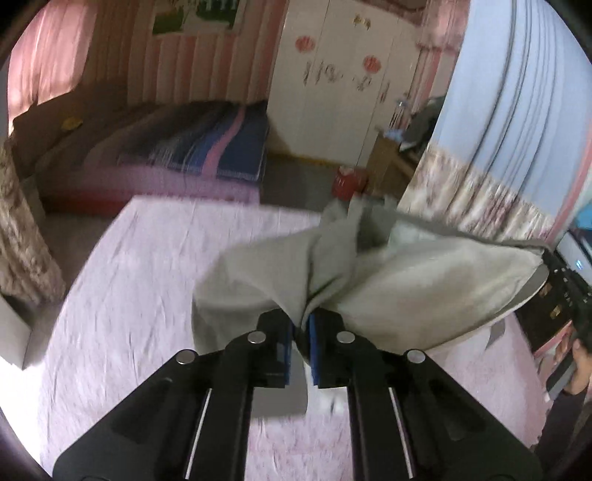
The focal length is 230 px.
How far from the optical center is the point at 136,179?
3.652ft

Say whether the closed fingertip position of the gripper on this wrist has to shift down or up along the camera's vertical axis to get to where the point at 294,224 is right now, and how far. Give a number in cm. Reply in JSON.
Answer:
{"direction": "up", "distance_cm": 6.2}

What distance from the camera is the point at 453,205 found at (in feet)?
1.893

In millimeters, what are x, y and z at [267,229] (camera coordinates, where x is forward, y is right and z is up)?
(471, -60, 14)

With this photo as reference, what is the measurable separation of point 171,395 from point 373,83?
9.311ft

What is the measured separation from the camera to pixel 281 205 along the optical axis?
1.881m

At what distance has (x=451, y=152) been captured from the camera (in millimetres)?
479

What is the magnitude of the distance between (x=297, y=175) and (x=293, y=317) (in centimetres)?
235.9

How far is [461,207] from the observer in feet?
1.866

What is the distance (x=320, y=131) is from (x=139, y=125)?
6.325 ft

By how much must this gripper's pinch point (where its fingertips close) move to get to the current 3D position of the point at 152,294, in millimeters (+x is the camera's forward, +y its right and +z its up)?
(169, -226, -56)

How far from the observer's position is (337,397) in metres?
0.241

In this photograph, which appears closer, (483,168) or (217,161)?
(483,168)

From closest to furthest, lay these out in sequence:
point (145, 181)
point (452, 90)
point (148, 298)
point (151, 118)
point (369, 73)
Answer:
point (148, 298)
point (452, 90)
point (145, 181)
point (151, 118)
point (369, 73)

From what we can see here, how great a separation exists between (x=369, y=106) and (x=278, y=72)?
3.604 ft

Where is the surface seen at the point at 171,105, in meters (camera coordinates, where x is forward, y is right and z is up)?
(2.193, -1.564, 1.634)

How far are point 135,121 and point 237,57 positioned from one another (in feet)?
5.203

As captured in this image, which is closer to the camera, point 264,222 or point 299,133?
point 264,222

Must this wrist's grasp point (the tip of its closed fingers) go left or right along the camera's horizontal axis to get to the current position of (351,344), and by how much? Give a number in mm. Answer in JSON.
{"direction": "right", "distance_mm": 20}

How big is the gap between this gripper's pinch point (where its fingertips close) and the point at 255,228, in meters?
0.353

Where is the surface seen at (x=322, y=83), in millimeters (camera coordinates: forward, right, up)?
(2072, 274, 1658)

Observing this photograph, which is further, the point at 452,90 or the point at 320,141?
the point at 320,141

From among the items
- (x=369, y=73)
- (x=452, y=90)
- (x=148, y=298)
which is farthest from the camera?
(x=369, y=73)

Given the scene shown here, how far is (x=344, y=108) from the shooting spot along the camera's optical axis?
2.260m

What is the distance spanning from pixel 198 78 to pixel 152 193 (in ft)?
7.237

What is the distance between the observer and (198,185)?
119.8cm

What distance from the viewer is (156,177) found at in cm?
113.0
